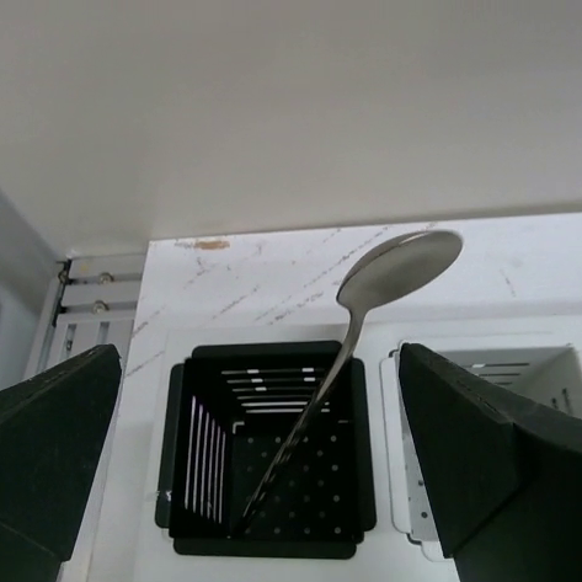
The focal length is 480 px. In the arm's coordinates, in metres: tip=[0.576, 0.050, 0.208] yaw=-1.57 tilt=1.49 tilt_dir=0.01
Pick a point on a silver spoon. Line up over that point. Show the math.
Silver spoon: pixel (400, 265)
Where the gripper would land: (287, 454)
Gap right in the picture ≈ 0.051 m
Gap up in the picture ≈ 0.038 m
Picture right, in the arm's axes = (cos(yaw), sin(yaw)) = (cos(-1.57), sin(-1.57)) = (0.001, -1.000)
Picture up, in the arm's axes = (-sin(yaw), cos(yaw)) = (1.000, 0.001)
Move = gap right × picture right + gap up × picture up = 0.051 × (0.001, -1.000) + 0.038 × (1.000, 0.001) = (0.038, -0.051) m
Goal = tip + move = (0.576, 0.050) + (0.038, -0.051) = (0.614, -0.001) m
Length of the move = √(0.038² + (-0.051)²) = 0.064 m
Lined up to begin with (within 0.02 m)? 0.064 ≥ 0.02, so no
